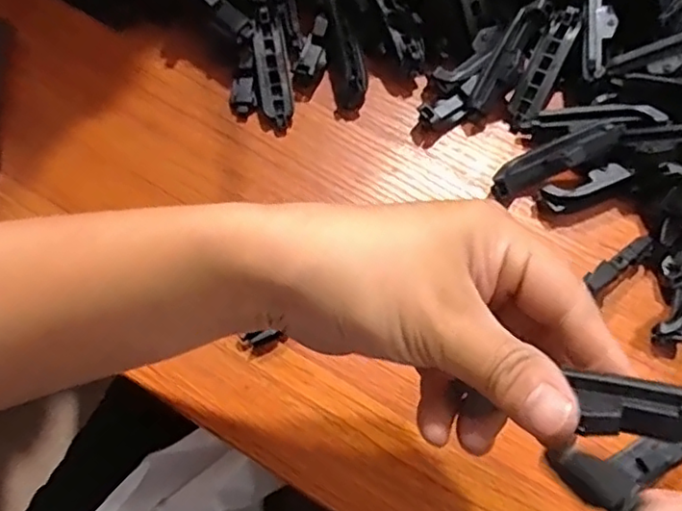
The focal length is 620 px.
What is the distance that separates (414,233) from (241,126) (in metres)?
0.212

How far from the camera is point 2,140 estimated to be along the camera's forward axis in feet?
1.220

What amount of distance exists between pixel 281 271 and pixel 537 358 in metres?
0.081

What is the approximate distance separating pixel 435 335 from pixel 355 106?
0.732ft

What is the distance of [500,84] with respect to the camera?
361 millimetres

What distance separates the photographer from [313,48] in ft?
1.270

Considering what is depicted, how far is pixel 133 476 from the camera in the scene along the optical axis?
40.4 centimetres

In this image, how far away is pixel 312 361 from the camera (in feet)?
1.038

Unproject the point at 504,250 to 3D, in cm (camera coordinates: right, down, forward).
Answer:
(5.1, -0.1, 19.3)

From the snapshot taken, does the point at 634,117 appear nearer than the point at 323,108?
Yes

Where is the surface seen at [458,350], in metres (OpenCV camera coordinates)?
(0.035, 0.028, 0.183)

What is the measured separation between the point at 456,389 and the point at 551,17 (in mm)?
258

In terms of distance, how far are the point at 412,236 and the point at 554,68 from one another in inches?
8.63

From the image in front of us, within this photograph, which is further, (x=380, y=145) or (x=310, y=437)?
(x=380, y=145)

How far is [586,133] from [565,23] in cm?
7.2

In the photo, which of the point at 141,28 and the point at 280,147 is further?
the point at 141,28

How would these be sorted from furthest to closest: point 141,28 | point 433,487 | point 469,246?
point 141,28 > point 433,487 > point 469,246

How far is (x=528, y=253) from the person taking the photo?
0.194 metres

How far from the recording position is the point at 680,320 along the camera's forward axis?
30.6 centimetres

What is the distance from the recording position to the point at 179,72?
1.274ft

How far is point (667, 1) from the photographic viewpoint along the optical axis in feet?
1.130

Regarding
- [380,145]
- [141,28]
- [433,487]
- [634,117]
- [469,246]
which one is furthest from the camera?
[141,28]

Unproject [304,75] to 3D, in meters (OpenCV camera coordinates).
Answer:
(-0.022, -0.108, 0.381)
